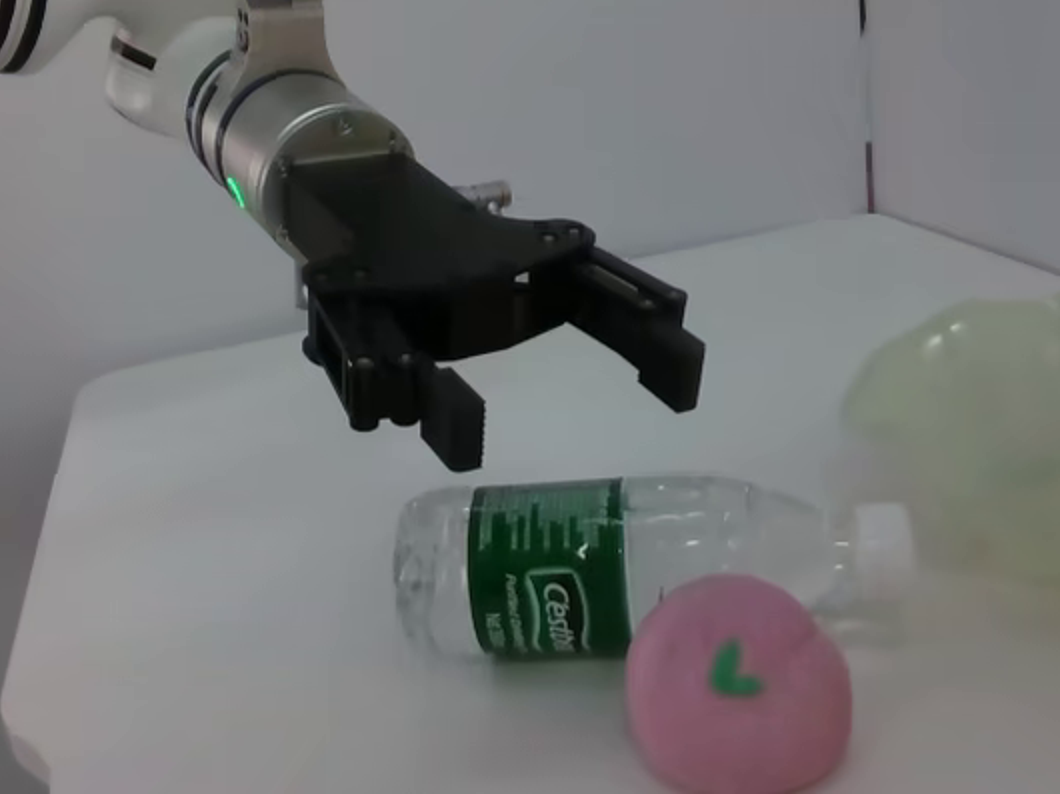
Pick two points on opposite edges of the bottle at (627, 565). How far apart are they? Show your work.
True size ≈ 17.6 cm
Opposite edges: (394, 579), (912, 550)
Apparent size = sqrt((912 - 394)^2 + (579 - 550)^2) = 519 px
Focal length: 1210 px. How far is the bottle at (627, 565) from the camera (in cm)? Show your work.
Depth = focal length * true size / apparent size = 1210 * 17.6 / 519 = 41.0 cm
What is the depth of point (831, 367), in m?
0.658
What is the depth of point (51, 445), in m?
0.852
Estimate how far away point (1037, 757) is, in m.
0.355
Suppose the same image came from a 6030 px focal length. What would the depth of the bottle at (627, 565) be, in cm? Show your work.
Depth = focal length * true size / apparent size = 6030 * 17.6 / 519 = 204.5 cm
